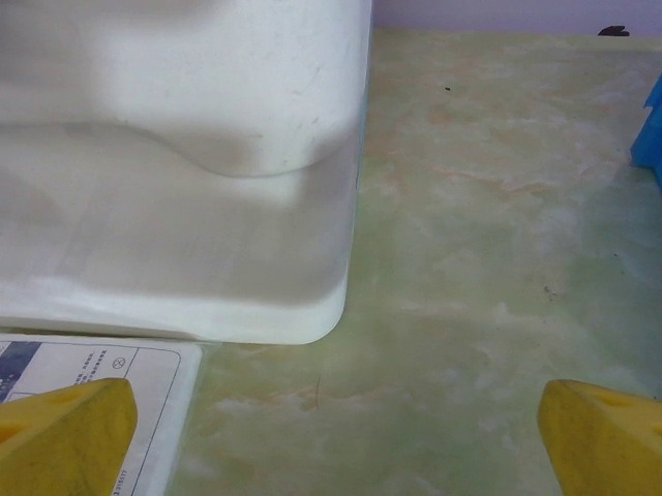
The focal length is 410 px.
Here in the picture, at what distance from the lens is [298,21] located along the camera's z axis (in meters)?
0.068

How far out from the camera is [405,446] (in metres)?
0.149

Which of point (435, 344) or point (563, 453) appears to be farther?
point (435, 344)

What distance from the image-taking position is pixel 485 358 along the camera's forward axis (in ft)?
0.554

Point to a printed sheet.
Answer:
(98, 373)

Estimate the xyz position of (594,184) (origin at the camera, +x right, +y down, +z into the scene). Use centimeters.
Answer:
(15.2, -3.7, 23.3)

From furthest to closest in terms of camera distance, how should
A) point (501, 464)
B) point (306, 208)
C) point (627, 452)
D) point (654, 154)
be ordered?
point (654, 154) > point (501, 464) > point (306, 208) > point (627, 452)

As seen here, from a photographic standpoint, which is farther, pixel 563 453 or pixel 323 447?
pixel 323 447

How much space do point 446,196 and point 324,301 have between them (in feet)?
0.384

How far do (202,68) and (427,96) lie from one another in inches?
10.54

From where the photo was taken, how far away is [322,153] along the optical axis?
95 millimetres

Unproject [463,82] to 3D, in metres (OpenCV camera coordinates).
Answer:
(0.105, -0.131, 0.319)

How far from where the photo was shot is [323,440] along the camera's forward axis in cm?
15.2

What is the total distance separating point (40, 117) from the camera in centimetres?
8.4

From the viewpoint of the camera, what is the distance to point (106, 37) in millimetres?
69

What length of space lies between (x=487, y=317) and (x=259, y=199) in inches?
4.97

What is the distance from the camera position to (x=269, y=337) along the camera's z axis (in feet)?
0.559

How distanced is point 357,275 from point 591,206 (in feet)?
0.449
